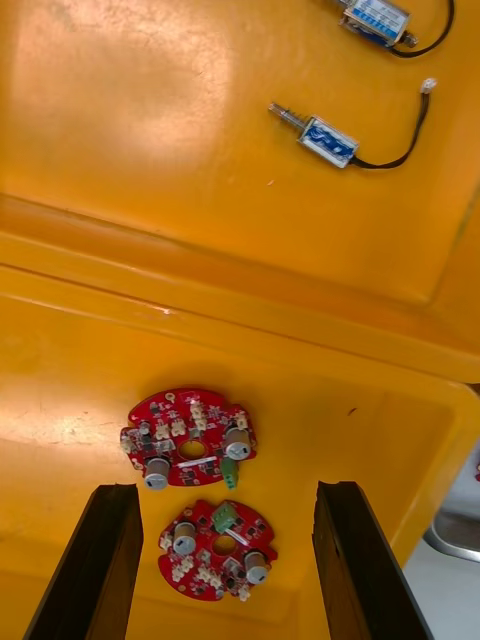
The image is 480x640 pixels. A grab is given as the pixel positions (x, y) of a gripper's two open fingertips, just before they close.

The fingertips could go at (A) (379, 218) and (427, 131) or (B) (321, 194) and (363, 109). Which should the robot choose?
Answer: B

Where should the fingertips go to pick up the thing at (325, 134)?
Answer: [[314, 179], [350, 109]]

